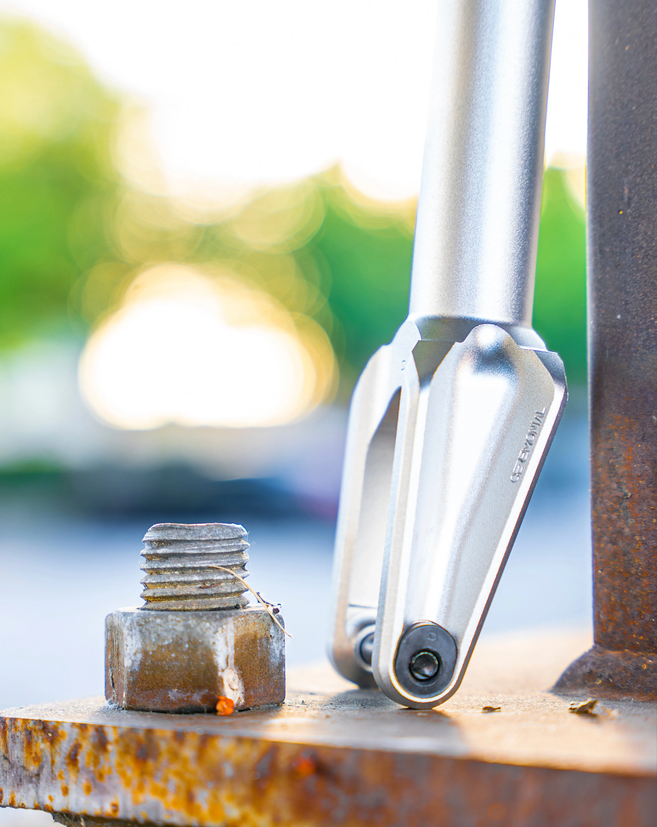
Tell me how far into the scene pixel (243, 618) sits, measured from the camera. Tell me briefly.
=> Depth: 30.3 centimeters.
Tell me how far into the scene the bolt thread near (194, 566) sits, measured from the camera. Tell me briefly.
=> Depth: 30.6 centimeters.
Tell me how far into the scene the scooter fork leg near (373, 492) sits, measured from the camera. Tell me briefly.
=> Depth: 34.0 centimeters.
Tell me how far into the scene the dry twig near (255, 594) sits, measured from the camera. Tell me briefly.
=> Depth: 31.4 centimeters.
